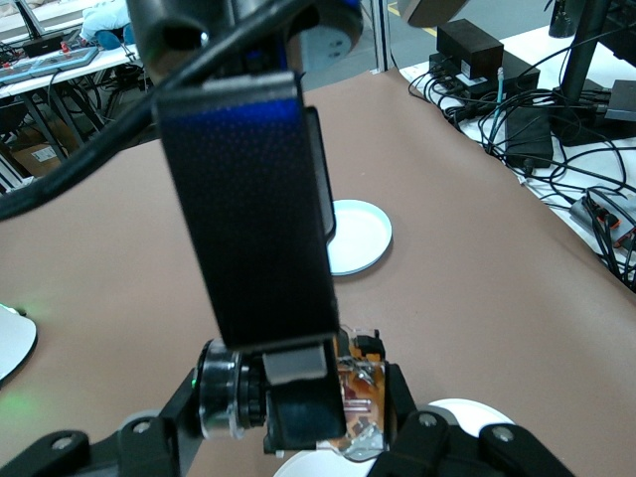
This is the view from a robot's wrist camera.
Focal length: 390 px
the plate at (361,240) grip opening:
10 centimeters
